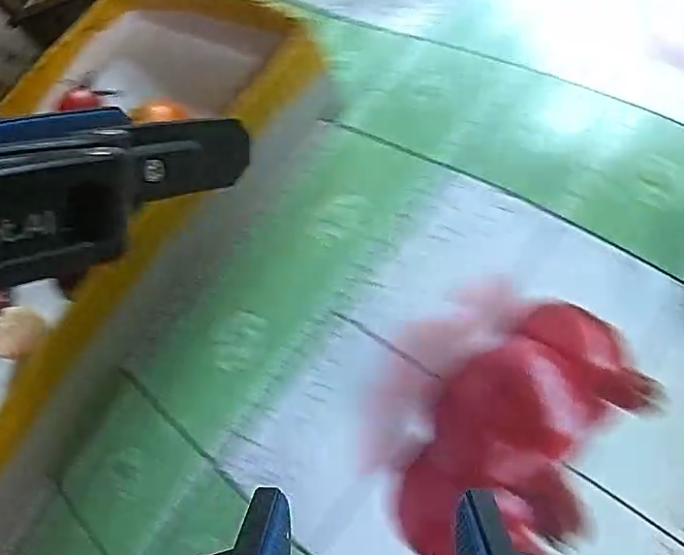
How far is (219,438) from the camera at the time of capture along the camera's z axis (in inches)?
7.90

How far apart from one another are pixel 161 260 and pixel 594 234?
155 mm

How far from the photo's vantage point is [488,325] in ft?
0.599

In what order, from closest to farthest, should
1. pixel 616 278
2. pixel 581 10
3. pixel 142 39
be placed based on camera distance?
1. pixel 616 278
2. pixel 581 10
3. pixel 142 39

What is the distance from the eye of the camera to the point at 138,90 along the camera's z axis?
311mm

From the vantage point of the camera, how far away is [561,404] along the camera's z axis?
163 millimetres

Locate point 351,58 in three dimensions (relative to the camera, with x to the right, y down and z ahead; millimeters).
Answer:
(4, -104, 269)

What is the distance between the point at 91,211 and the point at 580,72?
19.7 cm

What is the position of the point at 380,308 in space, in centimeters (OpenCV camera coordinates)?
(1.3, 1.0, 20.1)

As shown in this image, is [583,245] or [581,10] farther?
[581,10]

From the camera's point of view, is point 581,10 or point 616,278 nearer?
point 616,278

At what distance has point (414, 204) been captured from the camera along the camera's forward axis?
0.706ft

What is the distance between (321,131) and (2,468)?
19.1 centimetres

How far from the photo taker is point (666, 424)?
148mm

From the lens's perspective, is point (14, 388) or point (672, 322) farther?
point (14, 388)

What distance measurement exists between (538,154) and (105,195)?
16.1 centimetres

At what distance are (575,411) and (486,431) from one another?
2.7 centimetres

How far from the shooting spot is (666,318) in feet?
0.530

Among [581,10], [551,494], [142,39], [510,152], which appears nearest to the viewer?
[551,494]

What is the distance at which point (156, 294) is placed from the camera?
9.00 inches

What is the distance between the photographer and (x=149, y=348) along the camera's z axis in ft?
0.763

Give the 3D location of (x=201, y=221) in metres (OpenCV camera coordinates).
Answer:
(-0.055, -0.023, 0.228)

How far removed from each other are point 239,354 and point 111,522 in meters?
0.083
